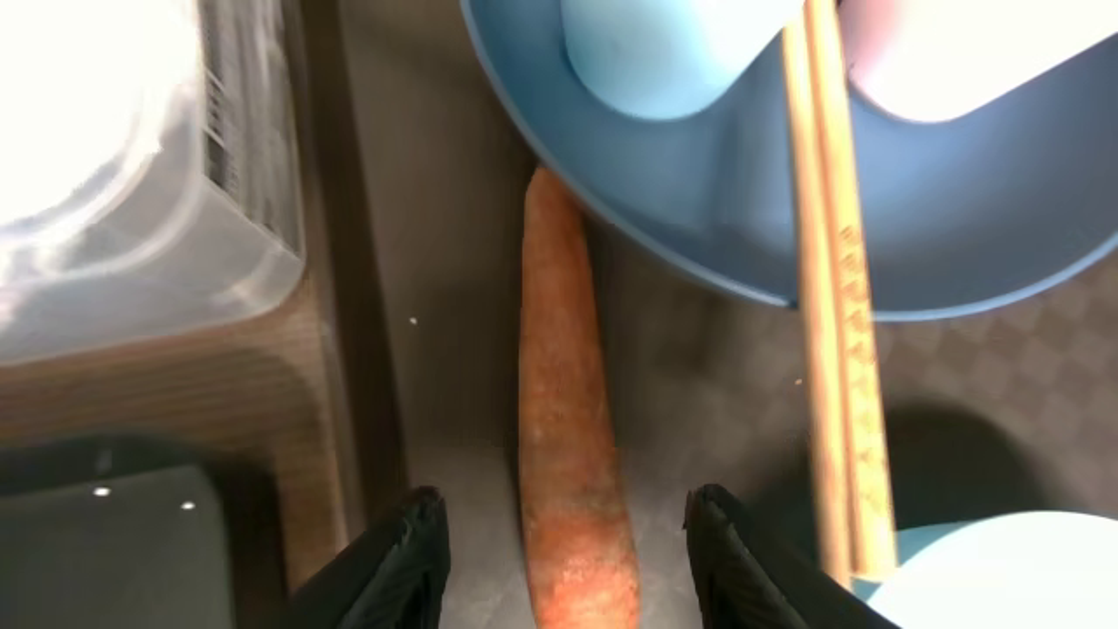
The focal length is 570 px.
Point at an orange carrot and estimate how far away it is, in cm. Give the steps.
Pixel: (580, 552)
Endpoints: (520, 407), (605, 397)
Size in the image = sqrt((605 - 520)**2 + (407 - 397)**2) = 86 px
Real size ~ 2.2 cm
Depth = focal length * real size / size in the image = 570 * 2.2 / 86 = 14.6 cm
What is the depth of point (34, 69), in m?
0.115
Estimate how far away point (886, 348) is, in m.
0.177
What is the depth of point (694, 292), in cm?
17.7
